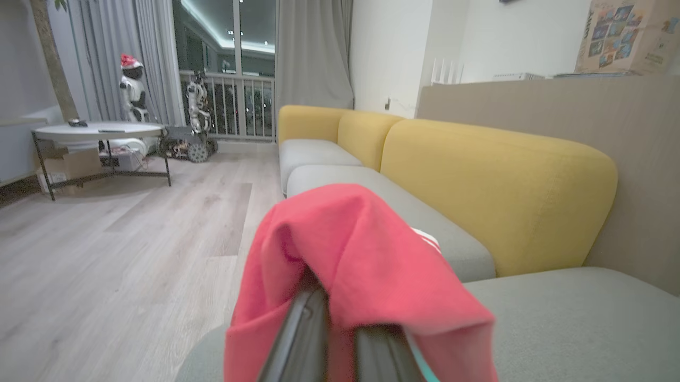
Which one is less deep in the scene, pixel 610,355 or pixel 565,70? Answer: Pixel 610,355
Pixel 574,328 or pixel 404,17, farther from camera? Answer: Pixel 404,17
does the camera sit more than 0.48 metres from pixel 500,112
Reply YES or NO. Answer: YES
